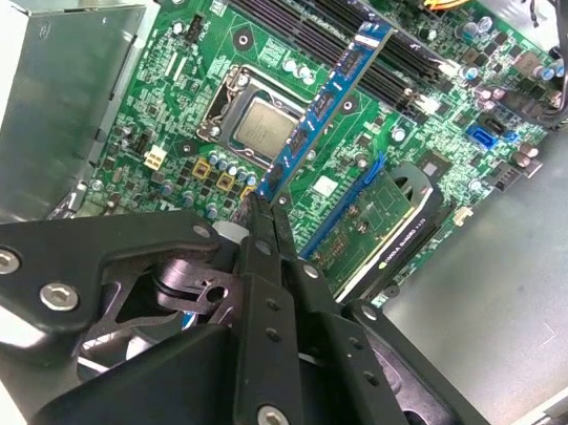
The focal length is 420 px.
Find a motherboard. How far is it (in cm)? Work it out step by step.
Location: (424, 139)
Opposite edges: (139, 63), (511, 185)
Size in the image = √((511 - 139)² + (185 - 63)²) = 391 px
True size ≈ 25.1 cm
Distance = focal length · true size / size in the image = 420 · 25.1 / 391 = 27.0 cm
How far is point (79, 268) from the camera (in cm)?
8.2
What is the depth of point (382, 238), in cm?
22.5
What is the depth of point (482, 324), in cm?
24.8
